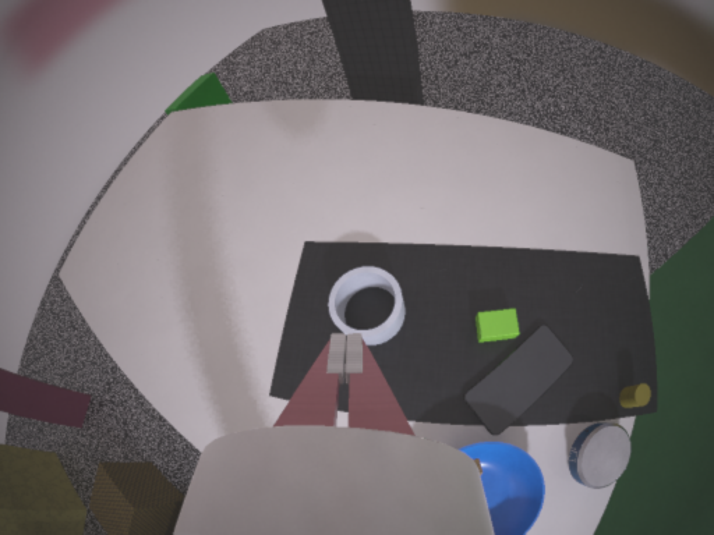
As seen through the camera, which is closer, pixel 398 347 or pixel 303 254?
pixel 398 347

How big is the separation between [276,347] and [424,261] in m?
0.247

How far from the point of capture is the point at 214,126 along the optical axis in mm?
767

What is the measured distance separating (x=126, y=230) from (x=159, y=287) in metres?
0.303

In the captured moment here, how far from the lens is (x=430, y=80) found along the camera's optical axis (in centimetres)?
215.5

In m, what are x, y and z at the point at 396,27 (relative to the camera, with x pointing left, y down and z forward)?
(-0.220, -1.331, 1.279)

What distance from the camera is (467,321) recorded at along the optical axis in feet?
1.215

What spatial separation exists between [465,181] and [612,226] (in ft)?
0.903

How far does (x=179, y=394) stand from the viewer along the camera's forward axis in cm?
41.0

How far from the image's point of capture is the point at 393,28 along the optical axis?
4.244ft

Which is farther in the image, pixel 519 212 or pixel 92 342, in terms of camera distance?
pixel 92 342

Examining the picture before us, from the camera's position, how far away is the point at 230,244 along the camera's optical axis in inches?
20.61

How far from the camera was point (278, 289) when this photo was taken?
0.457 metres

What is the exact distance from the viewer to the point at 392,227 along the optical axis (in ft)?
1.509

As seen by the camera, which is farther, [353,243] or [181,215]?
[181,215]

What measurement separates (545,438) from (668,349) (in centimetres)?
60.5

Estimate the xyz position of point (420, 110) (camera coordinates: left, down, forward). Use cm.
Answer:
(-13.7, -33.9, 57.9)
